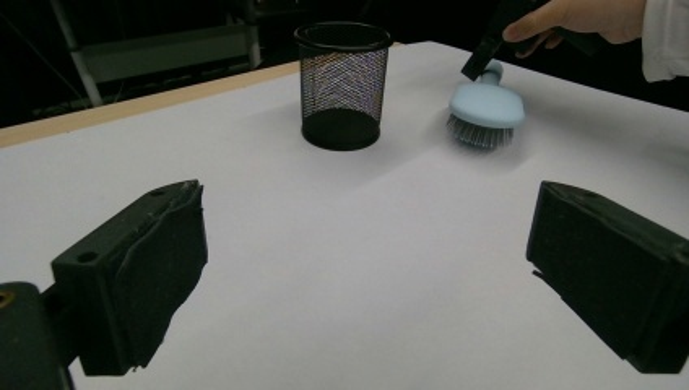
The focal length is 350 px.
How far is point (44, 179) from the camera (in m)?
0.293
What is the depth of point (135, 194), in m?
0.283
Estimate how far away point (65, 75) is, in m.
1.513
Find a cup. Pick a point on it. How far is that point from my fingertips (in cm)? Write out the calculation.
Where the fingertips would meet: at (375, 201), depth ≈ 11.2 cm
Cup: at (353, 73), depth ≈ 30.1 cm
Ahead = object depth - fingertip depth = 30.1 - 11.2 = 18.9 cm
Right of the fingertips ≈ -0.2 cm
Down from the fingertips ≈ -10.6 cm
Straight-line distance = sqrt(ahead^2 + right^2 + down^2) = sqrt(18.9^2 + (-0.2)^2 + (-10.6)^2) = 21.7 cm
